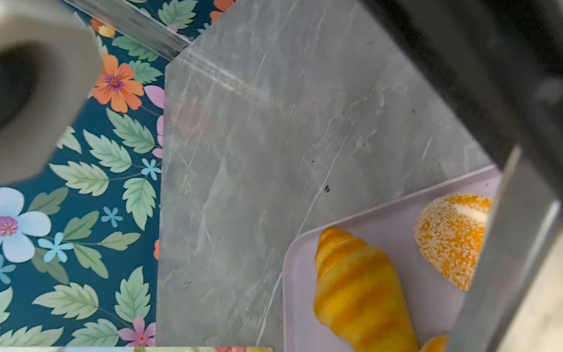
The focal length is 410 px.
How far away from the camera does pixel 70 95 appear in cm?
8.3

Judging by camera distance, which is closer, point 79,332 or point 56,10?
point 56,10

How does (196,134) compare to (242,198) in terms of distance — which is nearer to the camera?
(242,198)

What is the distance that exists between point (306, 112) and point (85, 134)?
36.4cm

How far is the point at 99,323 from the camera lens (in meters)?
0.60

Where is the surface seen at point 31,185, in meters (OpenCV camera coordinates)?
(-0.314, 0.020, 0.615)

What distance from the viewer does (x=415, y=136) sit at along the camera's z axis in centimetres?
36.6

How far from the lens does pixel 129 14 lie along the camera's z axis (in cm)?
77.7

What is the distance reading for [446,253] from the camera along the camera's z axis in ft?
0.83

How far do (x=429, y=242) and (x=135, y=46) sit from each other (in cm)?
66.5

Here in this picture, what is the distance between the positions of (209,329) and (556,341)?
507mm

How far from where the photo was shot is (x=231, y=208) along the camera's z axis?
54.9 centimetres

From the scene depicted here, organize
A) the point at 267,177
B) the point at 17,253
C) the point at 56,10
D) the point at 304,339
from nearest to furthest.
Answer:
the point at 56,10 < the point at 304,339 < the point at 267,177 < the point at 17,253

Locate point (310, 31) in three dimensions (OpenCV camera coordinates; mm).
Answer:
(39, -155, 522)

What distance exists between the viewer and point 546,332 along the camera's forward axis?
0.05 m

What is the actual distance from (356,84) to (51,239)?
444 millimetres

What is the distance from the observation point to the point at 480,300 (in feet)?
0.20
